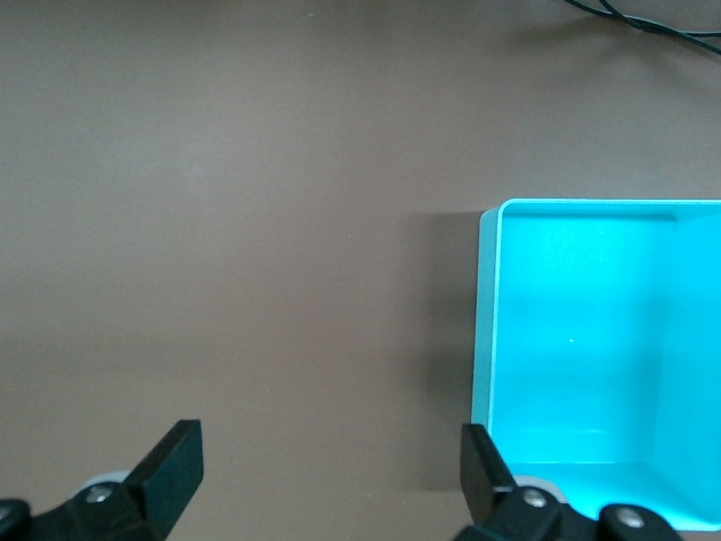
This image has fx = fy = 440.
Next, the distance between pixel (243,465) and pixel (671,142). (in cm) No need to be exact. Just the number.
62
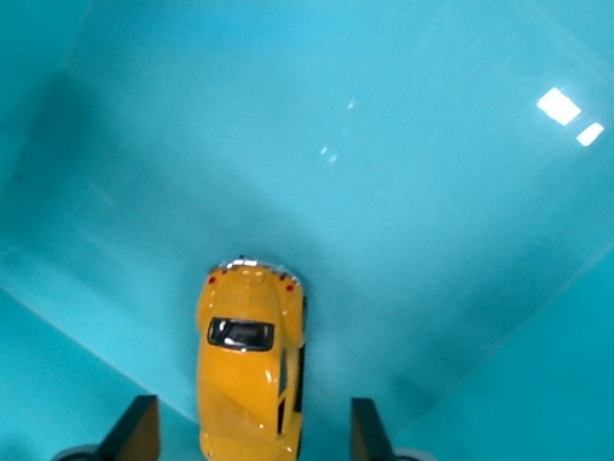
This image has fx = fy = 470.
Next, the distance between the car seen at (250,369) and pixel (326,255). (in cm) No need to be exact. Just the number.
6
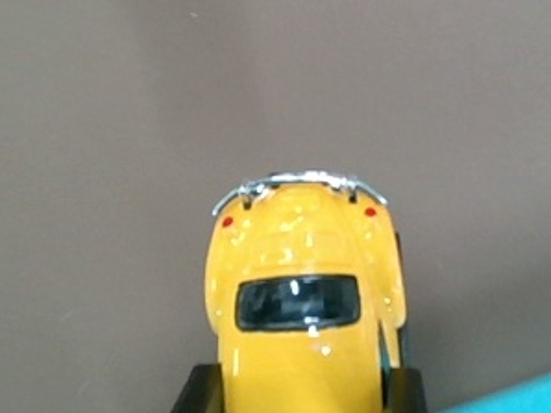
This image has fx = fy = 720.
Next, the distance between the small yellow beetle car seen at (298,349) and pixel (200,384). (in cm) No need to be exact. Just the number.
2
